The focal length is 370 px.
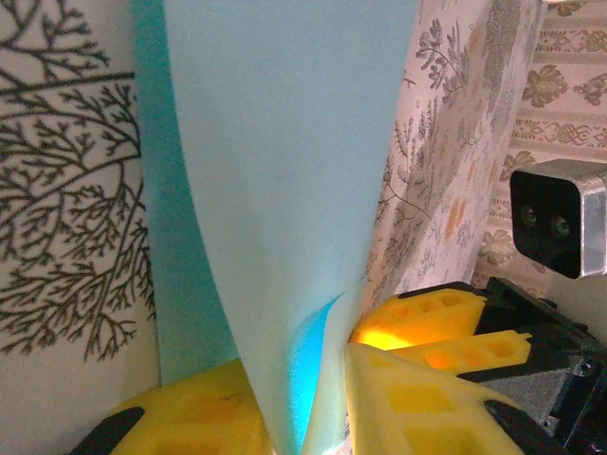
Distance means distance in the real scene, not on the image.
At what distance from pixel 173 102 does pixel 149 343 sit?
0.043m

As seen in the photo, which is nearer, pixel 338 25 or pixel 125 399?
pixel 125 399

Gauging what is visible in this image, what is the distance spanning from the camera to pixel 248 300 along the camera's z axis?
0.084 meters

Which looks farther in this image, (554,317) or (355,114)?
(554,317)

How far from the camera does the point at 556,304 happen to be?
0.580 ft

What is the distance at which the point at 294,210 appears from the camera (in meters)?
0.093

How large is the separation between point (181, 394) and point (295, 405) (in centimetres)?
4.9

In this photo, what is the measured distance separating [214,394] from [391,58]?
11.2 cm

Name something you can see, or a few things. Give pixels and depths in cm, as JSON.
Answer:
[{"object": "paper plane", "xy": [285, 142], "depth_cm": 8.3}]

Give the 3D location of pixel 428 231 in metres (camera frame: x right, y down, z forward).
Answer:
(0.079, 0.002, 0.241)

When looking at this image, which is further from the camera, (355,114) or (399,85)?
(399,85)

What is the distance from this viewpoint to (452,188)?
27.6 centimetres

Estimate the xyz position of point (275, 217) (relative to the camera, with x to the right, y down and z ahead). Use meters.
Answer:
(-0.007, -0.002, 0.087)

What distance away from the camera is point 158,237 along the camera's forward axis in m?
0.063

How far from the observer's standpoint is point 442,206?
10.21 inches

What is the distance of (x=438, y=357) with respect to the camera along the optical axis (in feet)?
0.449

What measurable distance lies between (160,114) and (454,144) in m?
0.225

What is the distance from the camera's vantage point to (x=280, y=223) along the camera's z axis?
0.089m
